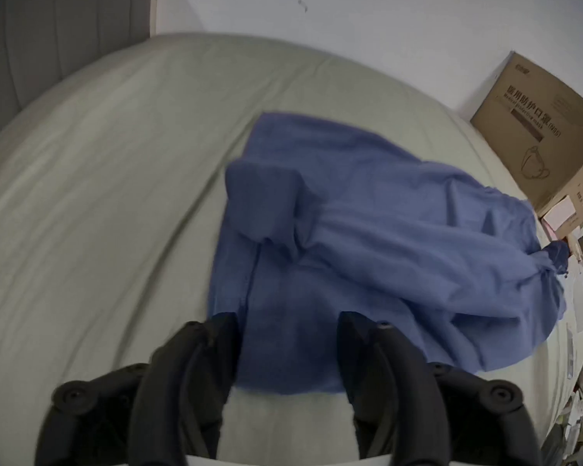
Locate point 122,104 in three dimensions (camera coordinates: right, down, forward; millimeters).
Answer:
(-220, -165, 198)

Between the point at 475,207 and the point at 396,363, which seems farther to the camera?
the point at 475,207

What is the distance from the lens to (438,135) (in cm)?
38.5

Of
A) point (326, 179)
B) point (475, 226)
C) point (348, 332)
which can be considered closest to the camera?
point (348, 332)

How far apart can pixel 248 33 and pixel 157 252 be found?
90.2 centimetres

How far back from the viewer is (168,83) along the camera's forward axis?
0.809 feet

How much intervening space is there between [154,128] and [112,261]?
0.495ft

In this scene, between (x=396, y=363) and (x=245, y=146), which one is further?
(x=245, y=146)

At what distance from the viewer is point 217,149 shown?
18.3 cm

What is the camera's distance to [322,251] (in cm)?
13.0

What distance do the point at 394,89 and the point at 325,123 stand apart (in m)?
0.516

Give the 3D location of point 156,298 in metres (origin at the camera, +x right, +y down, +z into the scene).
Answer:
(-0.076, 0.038, 0.107)

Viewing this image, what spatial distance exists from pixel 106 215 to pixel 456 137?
70.7 centimetres

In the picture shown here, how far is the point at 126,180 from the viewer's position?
0.465ft

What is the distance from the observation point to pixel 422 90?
28.29 inches

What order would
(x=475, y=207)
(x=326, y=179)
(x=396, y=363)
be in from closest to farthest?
1. (x=396, y=363)
2. (x=326, y=179)
3. (x=475, y=207)

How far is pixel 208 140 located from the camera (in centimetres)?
18.8

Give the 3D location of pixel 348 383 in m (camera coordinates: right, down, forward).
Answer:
(0.030, 0.078, 0.095)

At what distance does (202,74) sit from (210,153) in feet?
0.761

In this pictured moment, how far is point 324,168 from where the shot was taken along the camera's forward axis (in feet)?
0.648

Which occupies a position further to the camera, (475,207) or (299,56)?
(299,56)

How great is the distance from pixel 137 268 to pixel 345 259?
129 millimetres

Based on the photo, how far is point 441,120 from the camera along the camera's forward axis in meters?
0.497
